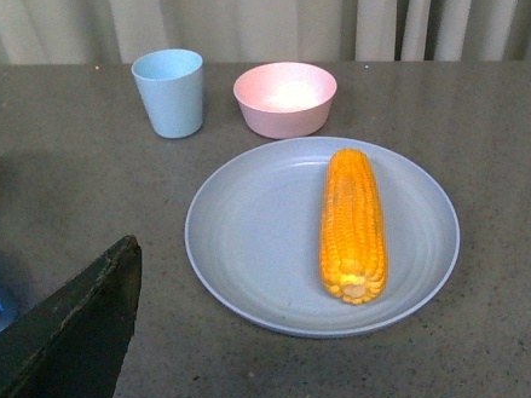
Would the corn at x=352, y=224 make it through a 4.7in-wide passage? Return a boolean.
true

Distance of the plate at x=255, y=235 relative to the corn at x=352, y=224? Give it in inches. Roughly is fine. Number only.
4

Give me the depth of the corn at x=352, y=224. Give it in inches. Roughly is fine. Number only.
14

